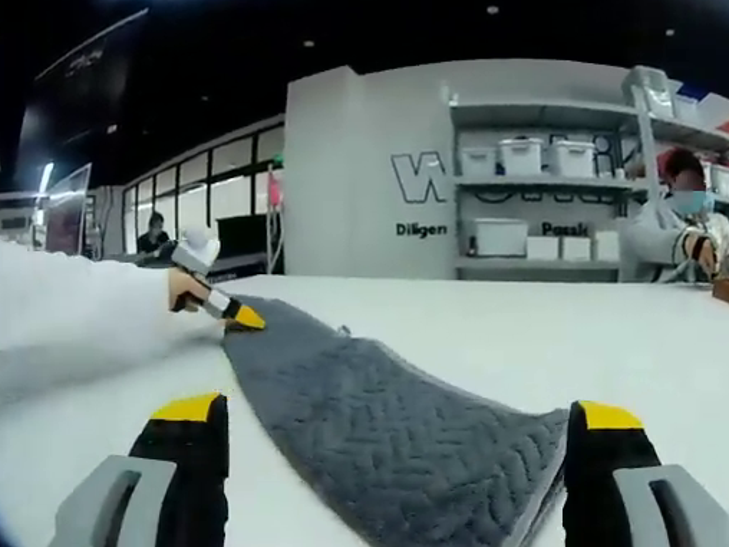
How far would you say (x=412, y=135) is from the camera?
2552mm

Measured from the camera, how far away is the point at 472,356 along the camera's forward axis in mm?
370

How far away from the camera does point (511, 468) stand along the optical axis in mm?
151

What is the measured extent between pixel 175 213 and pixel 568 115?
5695 mm

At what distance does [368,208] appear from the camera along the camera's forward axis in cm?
278.7

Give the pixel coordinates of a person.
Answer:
[673, 230]

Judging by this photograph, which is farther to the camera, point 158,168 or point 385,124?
point 158,168

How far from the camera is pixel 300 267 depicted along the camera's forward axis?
2.997m

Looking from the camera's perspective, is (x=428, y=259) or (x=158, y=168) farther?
(x=158, y=168)

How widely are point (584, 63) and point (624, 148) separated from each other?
925 millimetres

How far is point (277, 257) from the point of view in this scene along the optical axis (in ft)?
9.836

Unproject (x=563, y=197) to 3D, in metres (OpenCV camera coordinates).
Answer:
(1.671, -0.641, 2.118)

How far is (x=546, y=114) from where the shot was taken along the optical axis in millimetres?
1738

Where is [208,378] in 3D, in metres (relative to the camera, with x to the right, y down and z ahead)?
(-0.193, 0.128, 0.323)

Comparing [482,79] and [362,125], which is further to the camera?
[362,125]

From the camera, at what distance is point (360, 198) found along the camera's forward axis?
2793 mm

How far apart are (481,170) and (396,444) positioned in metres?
2.119

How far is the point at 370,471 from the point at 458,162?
2235 mm
